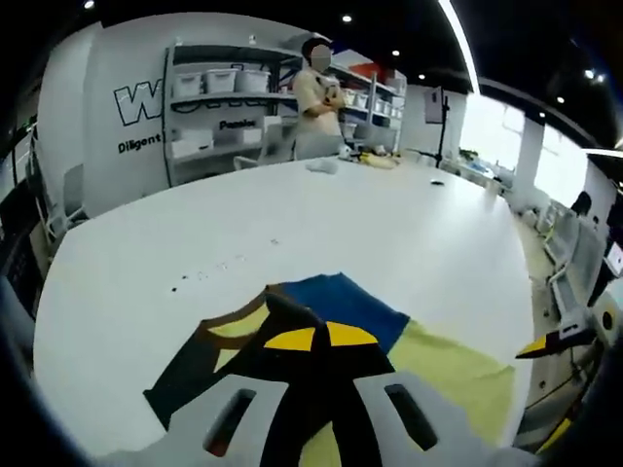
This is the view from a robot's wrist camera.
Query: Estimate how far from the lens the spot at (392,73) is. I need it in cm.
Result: I'd say 335 centimeters.
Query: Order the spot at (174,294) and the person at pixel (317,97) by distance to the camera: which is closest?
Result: It looks like the spot at (174,294) is nearer.
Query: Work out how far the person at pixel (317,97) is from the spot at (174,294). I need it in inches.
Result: That's roughly 57 inches.
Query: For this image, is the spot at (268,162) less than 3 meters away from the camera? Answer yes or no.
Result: Yes
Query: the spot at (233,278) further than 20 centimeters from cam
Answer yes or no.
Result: Yes
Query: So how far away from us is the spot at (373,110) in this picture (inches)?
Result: About 119 inches.
